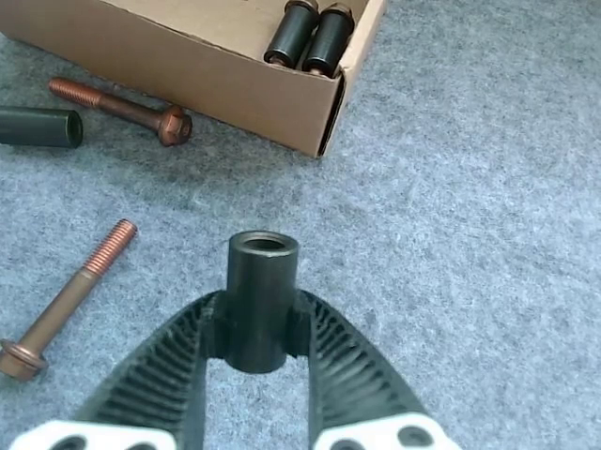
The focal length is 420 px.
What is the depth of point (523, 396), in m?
0.191
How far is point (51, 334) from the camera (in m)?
0.173
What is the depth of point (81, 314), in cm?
19.0
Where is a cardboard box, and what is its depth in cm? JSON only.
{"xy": [191, 53], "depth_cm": 17.7}
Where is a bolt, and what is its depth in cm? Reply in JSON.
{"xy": [172, 124], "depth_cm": 20.8}
